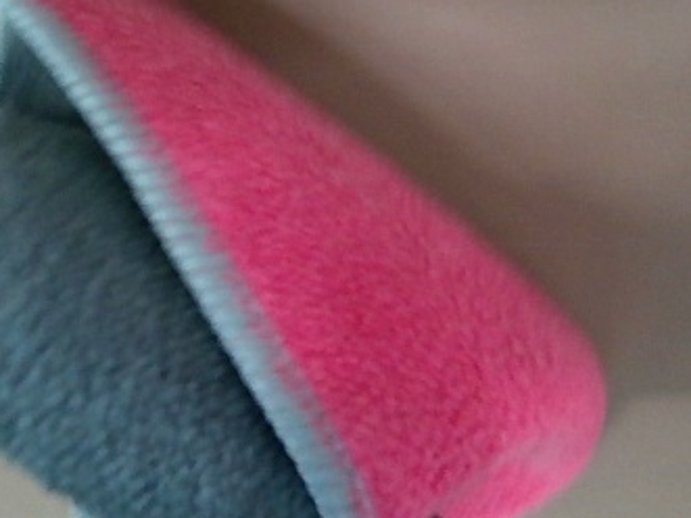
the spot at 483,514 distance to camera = 15 centimeters
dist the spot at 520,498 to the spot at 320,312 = 7 centimeters
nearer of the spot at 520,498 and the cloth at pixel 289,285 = The cloth at pixel 289,285
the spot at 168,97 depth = 13 centimeters
